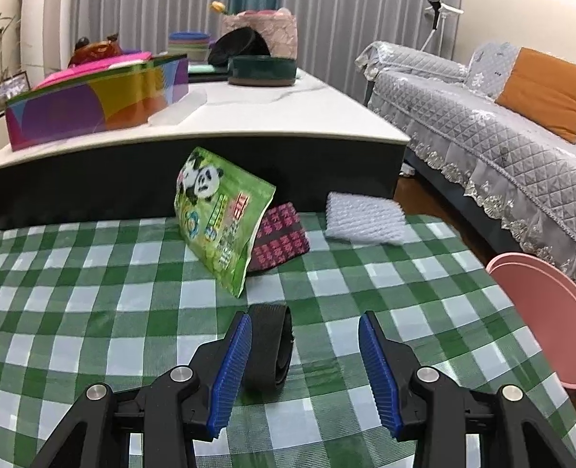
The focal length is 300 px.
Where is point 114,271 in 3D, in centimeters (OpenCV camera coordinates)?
(-16.9, 3.5, 25.2)

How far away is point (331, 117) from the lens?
13.67 inches

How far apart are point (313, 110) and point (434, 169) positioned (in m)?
0.841

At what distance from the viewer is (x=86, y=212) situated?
0.298m

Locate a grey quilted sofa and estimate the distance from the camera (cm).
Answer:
[523, 156], 58.3 cm

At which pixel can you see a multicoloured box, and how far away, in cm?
[99, 97], 25.7 cm

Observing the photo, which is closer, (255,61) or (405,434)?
(405,434)

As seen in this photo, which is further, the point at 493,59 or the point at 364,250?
the point at 493,59

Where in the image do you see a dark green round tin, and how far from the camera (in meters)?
(263,71), 0.512 meters

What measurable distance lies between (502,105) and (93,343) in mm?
1677

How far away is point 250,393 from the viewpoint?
0.174 m

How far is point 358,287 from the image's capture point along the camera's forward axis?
0.259 meters

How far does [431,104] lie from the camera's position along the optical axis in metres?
0.983

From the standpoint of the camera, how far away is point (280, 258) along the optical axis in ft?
0.914

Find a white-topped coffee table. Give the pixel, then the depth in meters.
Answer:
[268, 118], 0.324 meters

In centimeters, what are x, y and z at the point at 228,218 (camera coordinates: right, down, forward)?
(-5.0, -1.3, 24.5)

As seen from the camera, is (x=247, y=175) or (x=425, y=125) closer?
(x=247, y=175)

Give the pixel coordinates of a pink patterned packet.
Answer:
[284, 237]

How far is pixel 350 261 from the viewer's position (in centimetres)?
28.6

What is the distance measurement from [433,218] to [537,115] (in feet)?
3.844

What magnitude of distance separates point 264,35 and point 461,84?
149.3 centimetres

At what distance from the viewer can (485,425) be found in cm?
5.5

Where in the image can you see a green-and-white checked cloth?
[66,315]
